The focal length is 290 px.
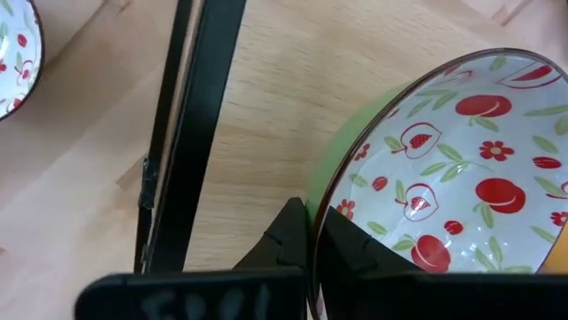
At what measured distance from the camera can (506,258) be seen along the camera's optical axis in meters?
0.14

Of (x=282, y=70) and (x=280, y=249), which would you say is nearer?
(x=280, y=249)

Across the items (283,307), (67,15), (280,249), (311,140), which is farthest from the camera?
(67,15)

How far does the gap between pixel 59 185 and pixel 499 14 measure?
513mm

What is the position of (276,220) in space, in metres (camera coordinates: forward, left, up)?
(0.087, 0.003, -0.017)

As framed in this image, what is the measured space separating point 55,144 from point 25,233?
82mm

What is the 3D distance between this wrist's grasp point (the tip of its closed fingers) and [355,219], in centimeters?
3.8

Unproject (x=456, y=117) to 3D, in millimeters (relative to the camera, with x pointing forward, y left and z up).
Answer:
(125, -74, 20)

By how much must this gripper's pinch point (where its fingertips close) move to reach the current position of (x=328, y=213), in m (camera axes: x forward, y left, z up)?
(-0.016, -0.004, 0.003)

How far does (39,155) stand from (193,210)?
215 mm

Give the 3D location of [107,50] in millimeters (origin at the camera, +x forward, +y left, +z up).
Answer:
(230, 144, 91)

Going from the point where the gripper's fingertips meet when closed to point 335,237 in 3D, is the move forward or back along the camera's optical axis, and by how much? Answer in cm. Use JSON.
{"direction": "back", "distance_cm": 3.4}

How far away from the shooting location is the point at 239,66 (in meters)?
0.12

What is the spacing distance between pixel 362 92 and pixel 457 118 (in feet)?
0.15

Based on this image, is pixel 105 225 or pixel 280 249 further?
pixel 105 225

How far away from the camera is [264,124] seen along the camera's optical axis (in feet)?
0.44

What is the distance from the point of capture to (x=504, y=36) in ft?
0.55

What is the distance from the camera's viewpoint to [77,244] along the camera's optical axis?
256mm

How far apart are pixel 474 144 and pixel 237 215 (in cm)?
11.7

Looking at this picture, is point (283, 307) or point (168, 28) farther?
point (168, 28)

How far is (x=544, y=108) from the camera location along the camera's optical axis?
0.391 ft

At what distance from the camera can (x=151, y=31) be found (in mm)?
236

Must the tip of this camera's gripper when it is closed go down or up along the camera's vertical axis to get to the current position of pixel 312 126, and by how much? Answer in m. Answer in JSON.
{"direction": "up", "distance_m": 0.037}

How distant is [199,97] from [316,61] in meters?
0.07

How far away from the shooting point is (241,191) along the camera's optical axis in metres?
0.14

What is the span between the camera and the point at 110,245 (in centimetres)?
26.5

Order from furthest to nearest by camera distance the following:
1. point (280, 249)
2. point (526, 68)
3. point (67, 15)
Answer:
point (67, 15), point (526, 68), point (280, 249)
